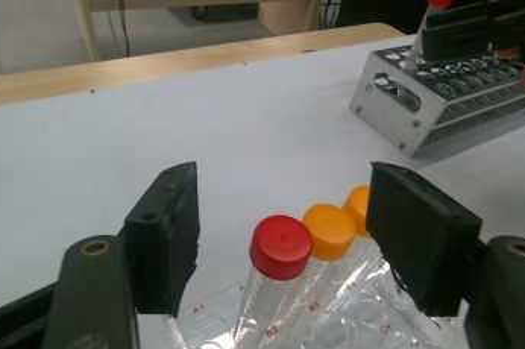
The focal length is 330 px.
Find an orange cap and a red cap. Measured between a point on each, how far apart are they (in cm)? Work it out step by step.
Orange cap: pixel (326, 220), depth: about 12.7 cm
Red cap: pixel (282, 240), depth: about 11.2 cm
Difference in the image plane: about 1.9 cm
Depth difference = 12.7 - 11.2 = 1.5 cm
Straight-line distance = sqrt(difference in the image plane^2 + depth difference^2) = sqrt(1.9^2 + 1.5^2) = 2.4 cm
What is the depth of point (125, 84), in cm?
42.6
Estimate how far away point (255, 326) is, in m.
0.145
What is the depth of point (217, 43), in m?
2.034
